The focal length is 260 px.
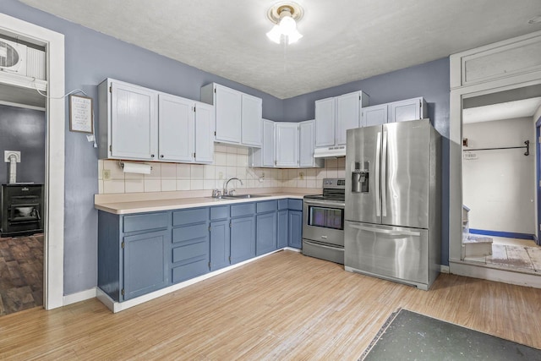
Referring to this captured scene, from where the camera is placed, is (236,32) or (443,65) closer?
(236,32)

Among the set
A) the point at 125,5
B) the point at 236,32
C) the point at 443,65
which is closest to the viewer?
the point at 125,5

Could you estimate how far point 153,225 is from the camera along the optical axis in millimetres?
2533

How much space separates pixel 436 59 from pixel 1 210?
7318 millimetres

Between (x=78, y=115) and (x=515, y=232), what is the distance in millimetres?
6837

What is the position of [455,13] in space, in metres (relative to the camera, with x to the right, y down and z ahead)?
(1.65, -1.50, 2.37)

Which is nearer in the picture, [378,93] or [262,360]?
[262,360]

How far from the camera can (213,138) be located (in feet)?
11.3

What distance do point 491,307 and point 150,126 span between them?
372 centimetres

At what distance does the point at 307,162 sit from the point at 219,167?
4.70ft

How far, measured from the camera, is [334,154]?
3.92 metres

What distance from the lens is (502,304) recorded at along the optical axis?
2438mm

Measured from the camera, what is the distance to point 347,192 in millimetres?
3297

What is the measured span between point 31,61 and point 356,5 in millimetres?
2907

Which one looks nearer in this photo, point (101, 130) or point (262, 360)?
point (262, 360)

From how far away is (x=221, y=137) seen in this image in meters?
3.54

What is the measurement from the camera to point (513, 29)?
8.71 ft

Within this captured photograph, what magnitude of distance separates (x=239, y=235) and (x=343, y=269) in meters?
1.39

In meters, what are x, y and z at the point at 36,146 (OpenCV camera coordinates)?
(-4.52, -0.65, 5.12)

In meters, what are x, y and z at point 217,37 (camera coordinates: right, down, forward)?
(-0.56, -1.51, 2.80)

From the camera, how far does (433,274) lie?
9.51ft

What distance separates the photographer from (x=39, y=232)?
507 cm

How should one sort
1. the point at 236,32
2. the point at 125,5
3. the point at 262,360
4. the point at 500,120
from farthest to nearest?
the point at 500,120 → the point at 236,32 → the point at 125,5 → the point at 262,360
